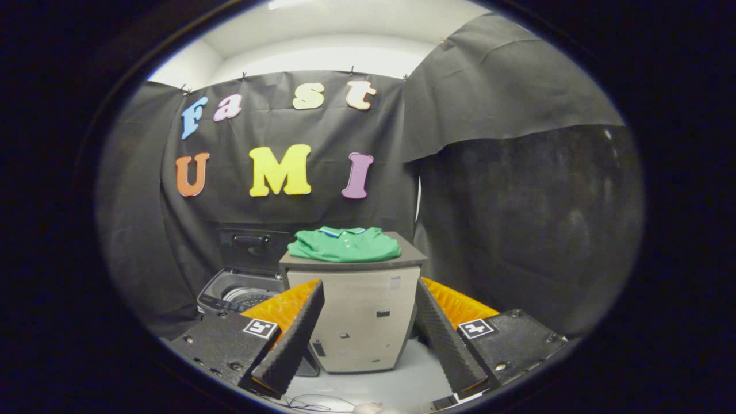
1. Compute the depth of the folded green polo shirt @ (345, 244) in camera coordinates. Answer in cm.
51.3 centimetres
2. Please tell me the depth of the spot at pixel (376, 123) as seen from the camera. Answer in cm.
100.5 centimetres
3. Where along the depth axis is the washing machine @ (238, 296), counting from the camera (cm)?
53.8 centimetres
